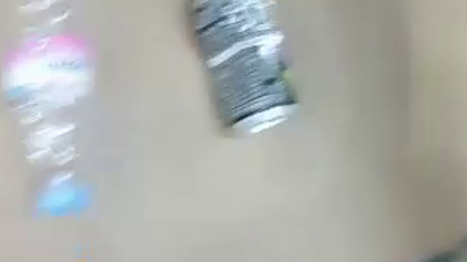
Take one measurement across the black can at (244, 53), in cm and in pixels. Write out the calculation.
True size ≈ 6.4 cm
Endpoints: (204, 66), (283, 41)
Size in pixels = √((283 − 204)² + (66 − 41)²) = 83 px
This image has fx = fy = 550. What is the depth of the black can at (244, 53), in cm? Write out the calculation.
Distance = focal length × true size / size in pixels = 550 × 6.4 / 83 = 42.4 cm
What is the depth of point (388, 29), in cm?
49.6
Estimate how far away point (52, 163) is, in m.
0.345
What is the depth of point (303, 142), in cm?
44.6
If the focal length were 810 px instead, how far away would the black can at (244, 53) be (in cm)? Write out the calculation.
Distance = focal length × true size / size in pixels = 810 × 6.4 / 83 = 62.5 cm
